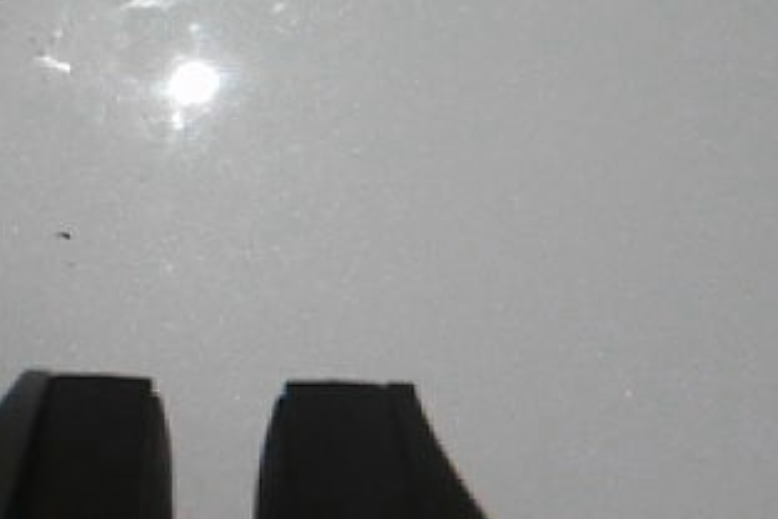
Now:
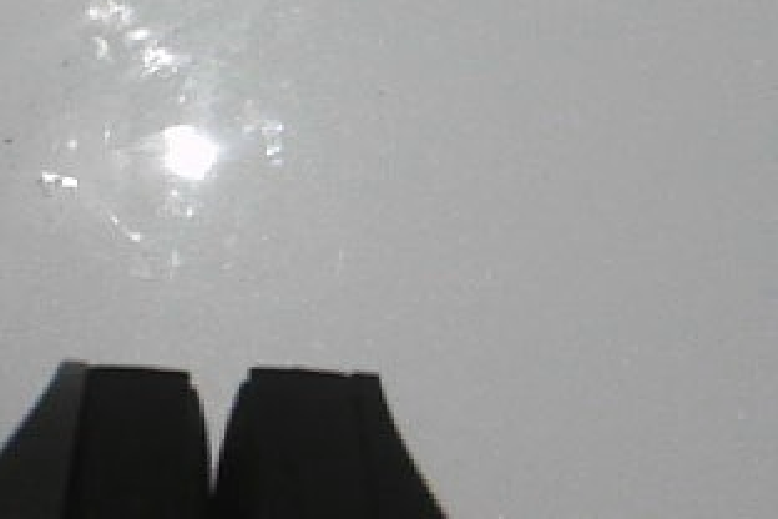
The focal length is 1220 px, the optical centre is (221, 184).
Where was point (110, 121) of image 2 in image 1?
out of view
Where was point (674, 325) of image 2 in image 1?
[716, 192]
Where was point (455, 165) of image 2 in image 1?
[480, 24]
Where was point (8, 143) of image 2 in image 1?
out of view
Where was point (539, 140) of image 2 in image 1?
out of view
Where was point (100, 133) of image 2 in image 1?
out of view
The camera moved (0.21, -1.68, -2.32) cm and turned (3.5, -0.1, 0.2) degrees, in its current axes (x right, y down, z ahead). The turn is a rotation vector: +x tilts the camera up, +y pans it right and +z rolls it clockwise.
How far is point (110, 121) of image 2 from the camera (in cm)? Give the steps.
Match in image 1: out of view, so can't triangulate
Depth by eye ≈ 34.3 cm
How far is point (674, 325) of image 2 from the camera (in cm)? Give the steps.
Match in image 1: (716, 192)
Lens distortion: small
With the camera's turn undone = (716, 192) rotated by (-3.5, 0.1, -0.2) degrees = (720, 265)
Disparity in y = 265 − 325 = -60 px
Pixels from centre = 265 − 184 = 81 px
Depth = (focal length × move down − pixels from centre × move ahead) / disparity = (1220 × (-1.68) − 81 × (-2.32)) / (-60) = (-2049.6 − (-187.92)) / (-60) = -1861.68 / (-60) = 31.0 cm
